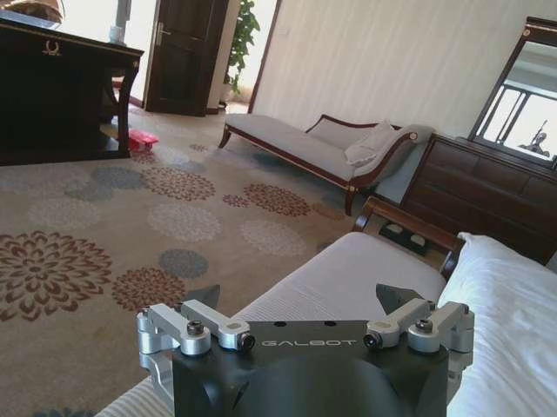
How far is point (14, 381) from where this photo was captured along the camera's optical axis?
3.299 ft

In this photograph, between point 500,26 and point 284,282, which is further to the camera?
point 500,26

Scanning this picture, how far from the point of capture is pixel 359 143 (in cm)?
322.7

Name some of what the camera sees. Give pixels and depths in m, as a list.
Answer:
- grey striped bench [348, 273]: 1.221 m

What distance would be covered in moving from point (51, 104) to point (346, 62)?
2.624 meters

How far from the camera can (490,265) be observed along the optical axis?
1.219m

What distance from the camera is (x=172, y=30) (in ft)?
12.402

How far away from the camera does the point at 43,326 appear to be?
1.189 meters

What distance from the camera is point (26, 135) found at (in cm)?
227.9

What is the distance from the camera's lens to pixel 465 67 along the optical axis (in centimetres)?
293.4

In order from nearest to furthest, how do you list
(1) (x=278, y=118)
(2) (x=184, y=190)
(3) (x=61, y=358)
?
(3) (x=61, y=358) → (2) (x=184, y=190) → (1) (x=278, y=118)

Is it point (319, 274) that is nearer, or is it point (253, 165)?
point (319, 274)

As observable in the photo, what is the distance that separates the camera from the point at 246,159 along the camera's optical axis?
3.541 metres

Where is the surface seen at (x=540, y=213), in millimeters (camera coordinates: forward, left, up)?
(2481, -1910, 0)

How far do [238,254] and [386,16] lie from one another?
271.1 centimetres

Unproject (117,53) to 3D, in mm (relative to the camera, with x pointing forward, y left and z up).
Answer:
(2230, 1060, 1048)

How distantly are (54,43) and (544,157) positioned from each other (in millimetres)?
3563

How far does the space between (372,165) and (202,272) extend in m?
1.732
